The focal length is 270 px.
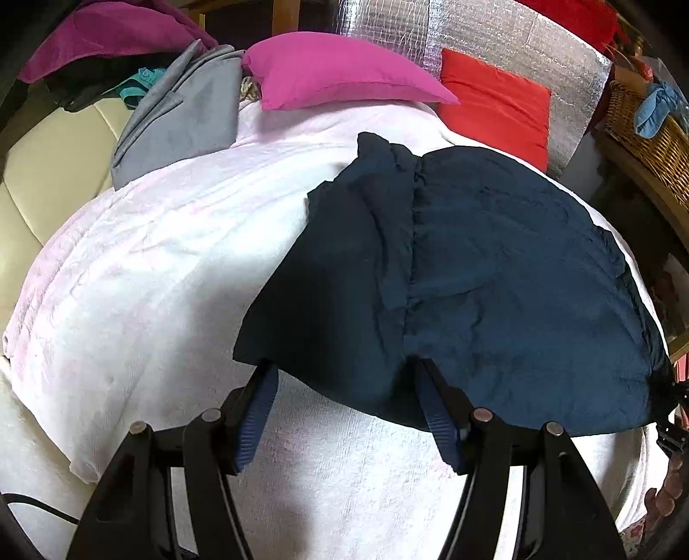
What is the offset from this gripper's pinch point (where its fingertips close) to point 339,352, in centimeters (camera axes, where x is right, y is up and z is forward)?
(-0.2, 0.7, -0.2)

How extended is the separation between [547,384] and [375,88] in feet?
1.668

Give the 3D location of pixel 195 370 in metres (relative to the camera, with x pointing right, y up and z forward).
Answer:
(-0.112, -0.056, 0.172)

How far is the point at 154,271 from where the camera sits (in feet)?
0.725

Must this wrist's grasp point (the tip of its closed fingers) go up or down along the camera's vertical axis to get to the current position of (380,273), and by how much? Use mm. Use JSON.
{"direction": "up", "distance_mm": 48}

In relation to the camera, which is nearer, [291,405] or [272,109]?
[291,405]

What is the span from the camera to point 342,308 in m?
0.139

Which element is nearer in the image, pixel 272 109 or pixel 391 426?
pixel 391 426

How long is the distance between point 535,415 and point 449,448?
0.315 feet

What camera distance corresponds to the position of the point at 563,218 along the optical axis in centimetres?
21.9

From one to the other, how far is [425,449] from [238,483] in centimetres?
12.8

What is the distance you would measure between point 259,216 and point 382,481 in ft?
0.898

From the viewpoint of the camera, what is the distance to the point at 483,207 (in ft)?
0.689

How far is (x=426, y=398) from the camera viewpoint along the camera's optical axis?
97 mm

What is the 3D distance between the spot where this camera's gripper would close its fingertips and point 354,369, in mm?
8

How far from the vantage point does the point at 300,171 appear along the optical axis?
0.340 m

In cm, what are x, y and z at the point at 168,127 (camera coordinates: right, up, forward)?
(-33.8, 32.4, 34.9)

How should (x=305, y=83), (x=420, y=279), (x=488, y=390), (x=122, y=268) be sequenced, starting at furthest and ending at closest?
(x=305, y=83) > (x=122, y=268) > (x=420, y=279) > (x=488, y=390)

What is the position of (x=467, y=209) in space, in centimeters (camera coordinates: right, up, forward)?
(11.1, 7.8, 21.1)

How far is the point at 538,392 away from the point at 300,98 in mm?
477

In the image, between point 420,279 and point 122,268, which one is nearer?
point 420,279

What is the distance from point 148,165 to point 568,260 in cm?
62.6

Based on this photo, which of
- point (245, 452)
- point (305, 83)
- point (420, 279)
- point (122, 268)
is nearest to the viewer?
point (245, 452)

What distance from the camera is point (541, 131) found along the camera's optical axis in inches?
21.77

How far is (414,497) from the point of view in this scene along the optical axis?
13.5cm

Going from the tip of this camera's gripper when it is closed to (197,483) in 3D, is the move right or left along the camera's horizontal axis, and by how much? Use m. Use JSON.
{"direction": "left", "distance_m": 0.035}

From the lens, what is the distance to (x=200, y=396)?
161 mm
